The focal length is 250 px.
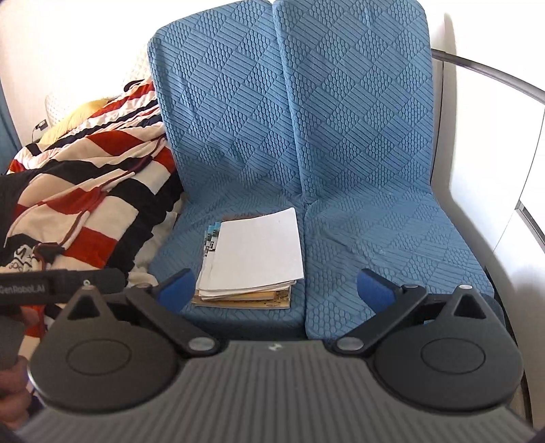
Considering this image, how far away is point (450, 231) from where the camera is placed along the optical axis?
47.6cm

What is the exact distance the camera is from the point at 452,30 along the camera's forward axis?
379mm

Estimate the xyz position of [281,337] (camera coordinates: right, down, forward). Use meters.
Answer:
(0.009, 0.231, 0.421)

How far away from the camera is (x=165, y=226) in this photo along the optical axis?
63.9cm

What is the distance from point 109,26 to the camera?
1.028m

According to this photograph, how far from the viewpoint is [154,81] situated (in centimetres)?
53.8

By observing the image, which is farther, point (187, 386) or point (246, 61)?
point (246, 61)

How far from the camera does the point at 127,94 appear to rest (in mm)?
1094

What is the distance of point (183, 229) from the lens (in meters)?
0.637

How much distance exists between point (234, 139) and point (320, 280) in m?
0.402

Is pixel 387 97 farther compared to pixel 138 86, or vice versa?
pixel 138 86

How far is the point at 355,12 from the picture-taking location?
392mm

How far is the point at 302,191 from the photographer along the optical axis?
2.151 feet

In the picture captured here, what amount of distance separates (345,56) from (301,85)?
0.119 meters

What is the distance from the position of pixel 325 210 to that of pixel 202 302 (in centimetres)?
35.5

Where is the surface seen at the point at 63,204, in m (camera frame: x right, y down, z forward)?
(-0.531, -0.015, 0.461)

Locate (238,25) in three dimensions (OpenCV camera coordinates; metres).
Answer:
(-0.088, -0.423, 0.456)

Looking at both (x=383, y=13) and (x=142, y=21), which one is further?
(x=142, y=21)

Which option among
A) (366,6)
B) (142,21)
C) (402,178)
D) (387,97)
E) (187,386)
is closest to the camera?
(187,386)

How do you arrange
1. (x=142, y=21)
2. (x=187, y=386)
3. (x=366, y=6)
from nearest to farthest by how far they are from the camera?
(x=187, y=386), (x=366, y=6), (x=142, y=21)

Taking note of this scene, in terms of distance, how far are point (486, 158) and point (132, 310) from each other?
0.667 meters

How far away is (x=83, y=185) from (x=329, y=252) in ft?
2.072

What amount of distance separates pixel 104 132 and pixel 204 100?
37.9cm
